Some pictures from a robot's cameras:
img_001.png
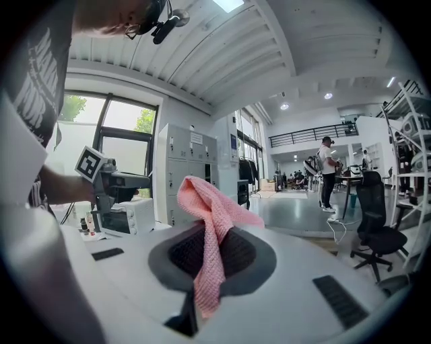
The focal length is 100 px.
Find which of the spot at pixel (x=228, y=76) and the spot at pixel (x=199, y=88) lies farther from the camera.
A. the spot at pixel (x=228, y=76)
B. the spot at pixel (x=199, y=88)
B.
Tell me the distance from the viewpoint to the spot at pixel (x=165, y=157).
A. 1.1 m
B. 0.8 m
A.
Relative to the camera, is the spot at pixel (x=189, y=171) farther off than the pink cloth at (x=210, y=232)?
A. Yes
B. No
A.
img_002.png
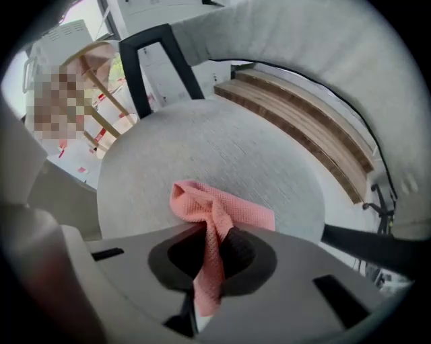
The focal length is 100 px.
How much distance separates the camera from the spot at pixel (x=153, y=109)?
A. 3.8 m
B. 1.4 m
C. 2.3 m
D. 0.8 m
D.
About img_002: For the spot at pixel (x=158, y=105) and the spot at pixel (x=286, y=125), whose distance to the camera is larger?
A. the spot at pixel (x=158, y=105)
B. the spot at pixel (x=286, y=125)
A.
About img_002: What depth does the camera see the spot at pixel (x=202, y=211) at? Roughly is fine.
0.1 m.
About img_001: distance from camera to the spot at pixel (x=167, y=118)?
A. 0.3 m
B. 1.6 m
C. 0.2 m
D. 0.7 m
B.
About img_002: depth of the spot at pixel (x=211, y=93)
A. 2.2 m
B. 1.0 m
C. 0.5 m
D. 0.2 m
B.
